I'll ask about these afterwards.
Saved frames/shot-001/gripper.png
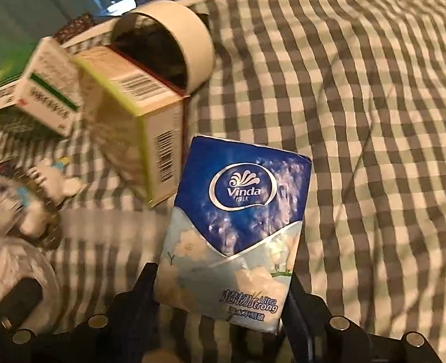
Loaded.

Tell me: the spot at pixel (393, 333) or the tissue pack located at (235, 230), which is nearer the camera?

tissue pack located at (235, 230)

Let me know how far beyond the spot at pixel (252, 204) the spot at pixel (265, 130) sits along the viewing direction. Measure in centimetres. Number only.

9.2

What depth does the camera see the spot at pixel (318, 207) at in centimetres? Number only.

16.4

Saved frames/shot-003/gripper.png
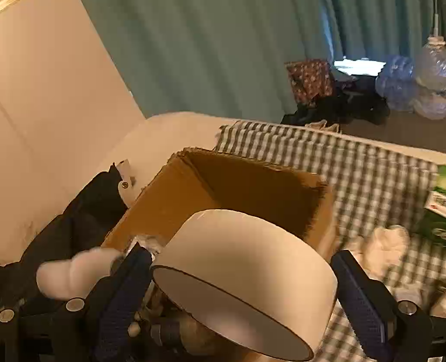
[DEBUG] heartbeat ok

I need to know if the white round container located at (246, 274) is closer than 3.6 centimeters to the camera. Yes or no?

no

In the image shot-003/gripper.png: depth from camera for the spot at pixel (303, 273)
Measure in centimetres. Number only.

8.6

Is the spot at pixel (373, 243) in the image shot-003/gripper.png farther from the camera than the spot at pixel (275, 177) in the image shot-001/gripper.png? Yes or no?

yes

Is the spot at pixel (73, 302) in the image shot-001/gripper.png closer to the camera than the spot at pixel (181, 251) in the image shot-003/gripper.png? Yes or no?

no

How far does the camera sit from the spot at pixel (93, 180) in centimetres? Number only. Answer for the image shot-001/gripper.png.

21.0

